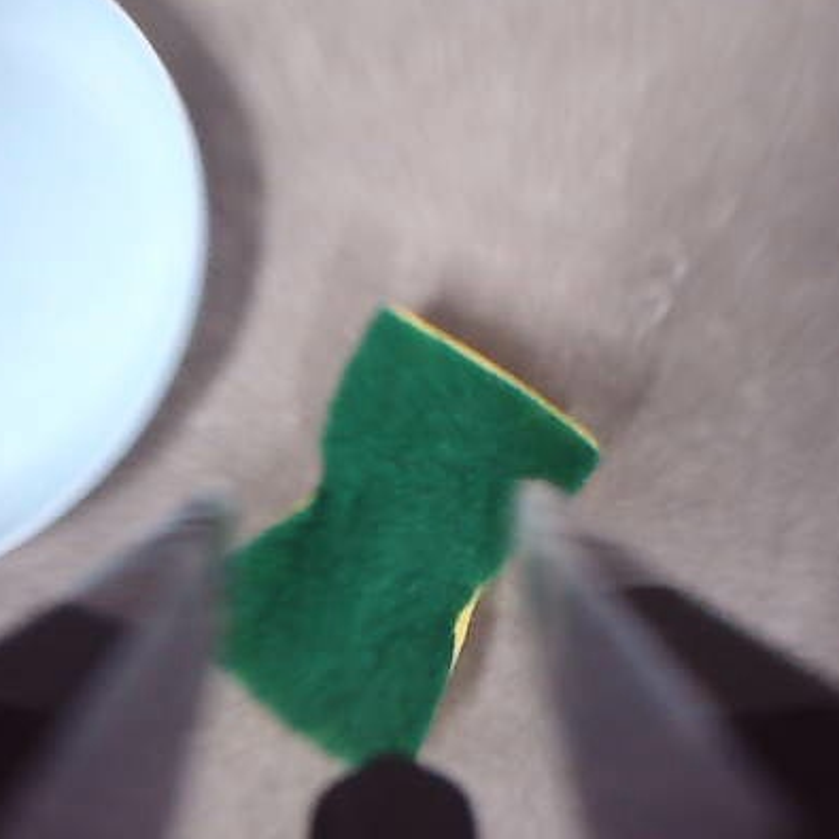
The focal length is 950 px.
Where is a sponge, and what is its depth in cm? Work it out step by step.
Location: (353, 595)
Edges: (281, 716), (499, 369)
Size in the image = √((499 - 281)² + (716 - 369)²) = 410 px
Physical size ≈ 10.0 cm
Distance from the camera = focal length × physical size / size in the image = 950 × 10.0 / 410 = 23.2 cm
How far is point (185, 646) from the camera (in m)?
0.106
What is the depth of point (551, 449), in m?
0.237
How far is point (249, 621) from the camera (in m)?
0.241
